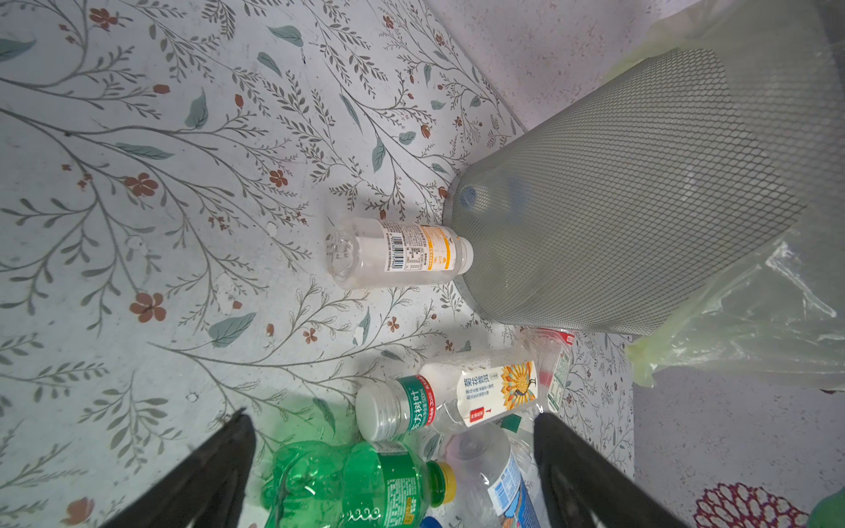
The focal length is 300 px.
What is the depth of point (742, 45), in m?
0.160
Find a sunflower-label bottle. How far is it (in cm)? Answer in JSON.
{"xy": [464, 389], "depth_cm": 26.7}
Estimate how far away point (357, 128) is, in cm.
30.9
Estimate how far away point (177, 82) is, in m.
0.217
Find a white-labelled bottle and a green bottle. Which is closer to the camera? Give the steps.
White-labelled bottle: pixel (380, 254), depth ≈ 23.5 cm
Green bottle: pixel (365, 485), depth ≈ 20.5 cm
Comparison: 20.5 < 23.5
Answer: green bottle
